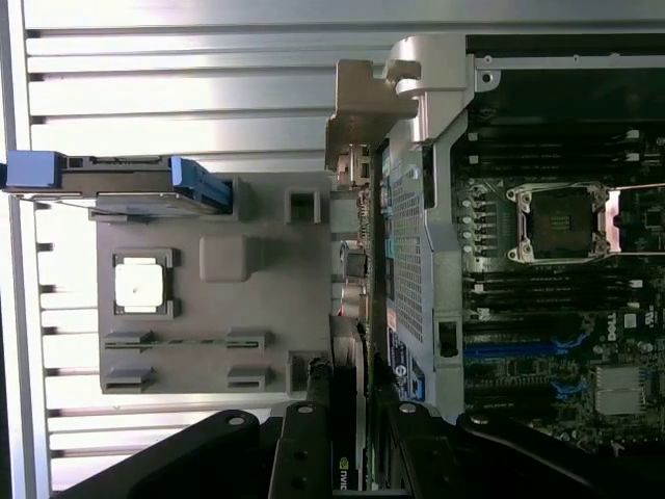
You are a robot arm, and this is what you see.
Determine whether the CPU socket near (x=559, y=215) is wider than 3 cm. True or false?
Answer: true
